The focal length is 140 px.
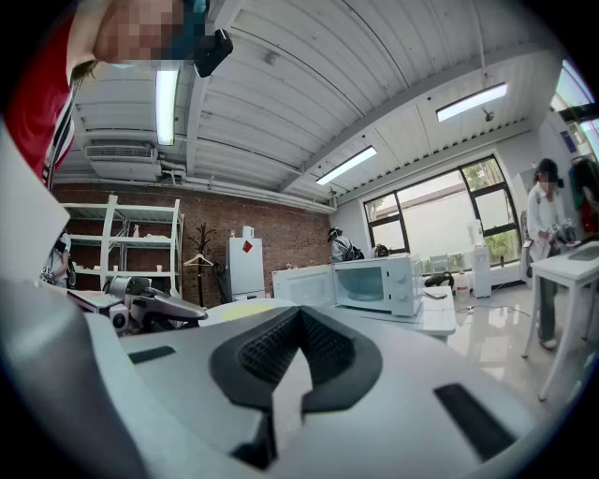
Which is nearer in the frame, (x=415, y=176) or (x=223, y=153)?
(x=223, y=153)

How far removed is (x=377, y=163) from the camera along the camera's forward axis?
2.415 metres

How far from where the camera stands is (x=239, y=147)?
1.802 metres

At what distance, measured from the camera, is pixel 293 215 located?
344.1cm

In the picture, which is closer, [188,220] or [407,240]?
[188,220]

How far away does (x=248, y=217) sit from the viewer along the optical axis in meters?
2.742

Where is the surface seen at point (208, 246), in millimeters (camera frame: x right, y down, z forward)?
(-1589, 153, 2187)

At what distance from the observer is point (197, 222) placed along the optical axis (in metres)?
2.131

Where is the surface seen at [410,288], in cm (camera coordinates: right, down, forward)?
(40.4, 18.7, 42.3)

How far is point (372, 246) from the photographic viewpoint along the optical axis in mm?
3275

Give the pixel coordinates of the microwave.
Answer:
(374,283)

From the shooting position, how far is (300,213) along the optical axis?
3603 millimetres

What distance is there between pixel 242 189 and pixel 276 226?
108.8 cm

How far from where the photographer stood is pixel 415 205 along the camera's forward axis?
2.569 m

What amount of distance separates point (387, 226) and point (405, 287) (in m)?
3.147

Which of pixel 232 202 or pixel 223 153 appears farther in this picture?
pixel 232 202

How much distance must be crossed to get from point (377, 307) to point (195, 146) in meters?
2.574

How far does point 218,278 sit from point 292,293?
3.461 ft
